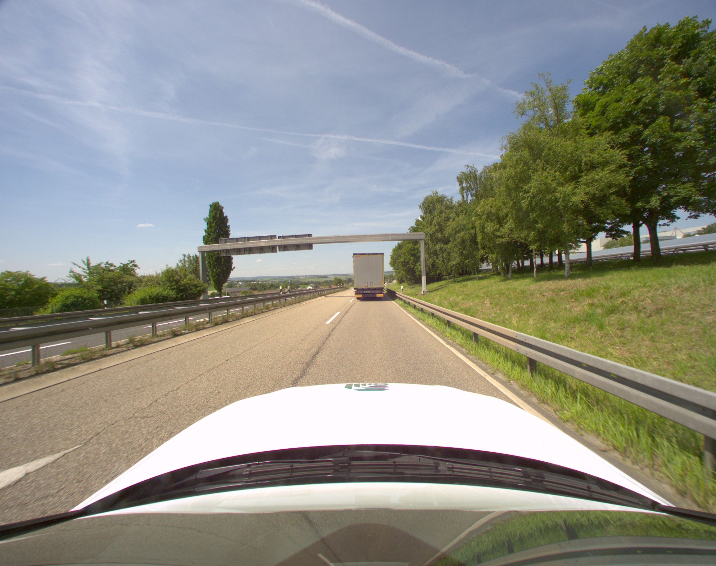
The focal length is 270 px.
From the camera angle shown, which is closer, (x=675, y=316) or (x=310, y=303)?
(x=675, y=316)

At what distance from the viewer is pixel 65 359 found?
17.8ft

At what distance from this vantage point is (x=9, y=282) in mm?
20128

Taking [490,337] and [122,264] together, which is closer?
[490,337]

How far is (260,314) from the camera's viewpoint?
42.9 ft

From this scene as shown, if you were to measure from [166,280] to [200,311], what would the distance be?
69.1 ft

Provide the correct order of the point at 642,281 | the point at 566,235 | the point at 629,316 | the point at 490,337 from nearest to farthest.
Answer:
the point at 490,337 < the point at 629,316 < the point at 642,281 < the point at 566,235

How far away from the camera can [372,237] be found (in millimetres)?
28376

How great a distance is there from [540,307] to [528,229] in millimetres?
6064

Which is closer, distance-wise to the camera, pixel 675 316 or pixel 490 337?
pixel 490 337

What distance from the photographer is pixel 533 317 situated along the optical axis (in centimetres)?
1023

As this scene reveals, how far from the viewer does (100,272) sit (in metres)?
27.7

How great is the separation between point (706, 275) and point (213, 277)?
39711 millimetres

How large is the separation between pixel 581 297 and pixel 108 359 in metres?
14.2

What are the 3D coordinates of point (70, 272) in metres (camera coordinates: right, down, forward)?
(-26.20, -0.74, 23.96)

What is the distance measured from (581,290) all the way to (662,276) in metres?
2.39

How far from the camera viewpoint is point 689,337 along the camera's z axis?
5.54 meters

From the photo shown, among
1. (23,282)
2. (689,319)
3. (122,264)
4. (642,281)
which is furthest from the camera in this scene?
(122,264)

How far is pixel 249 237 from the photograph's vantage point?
30929 millimetres

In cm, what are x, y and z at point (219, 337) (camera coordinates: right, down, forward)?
(-434, 168, 810)

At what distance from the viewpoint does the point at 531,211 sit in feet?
46.6

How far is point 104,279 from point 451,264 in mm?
33967

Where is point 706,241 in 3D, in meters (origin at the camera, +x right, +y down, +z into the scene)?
(38.98, -4.44, 30.39)
